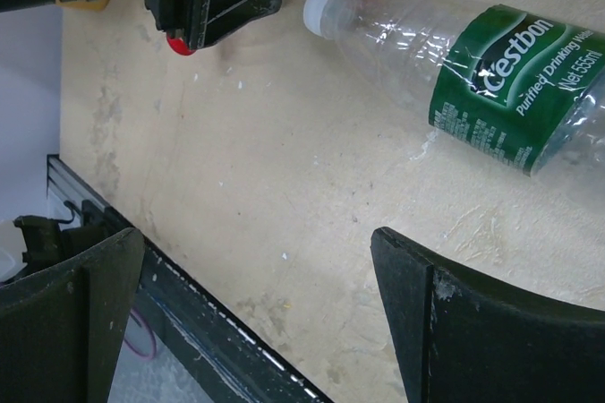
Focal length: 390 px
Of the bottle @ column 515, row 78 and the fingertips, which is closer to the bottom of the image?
the fingertips
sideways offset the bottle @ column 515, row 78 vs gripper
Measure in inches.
right: 4.2
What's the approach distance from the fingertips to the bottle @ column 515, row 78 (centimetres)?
5.5
